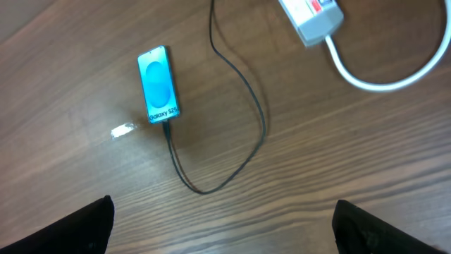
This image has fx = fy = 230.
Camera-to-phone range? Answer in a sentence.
I'd estimate 17 inches.
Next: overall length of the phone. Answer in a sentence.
It comes to about 6 inches.
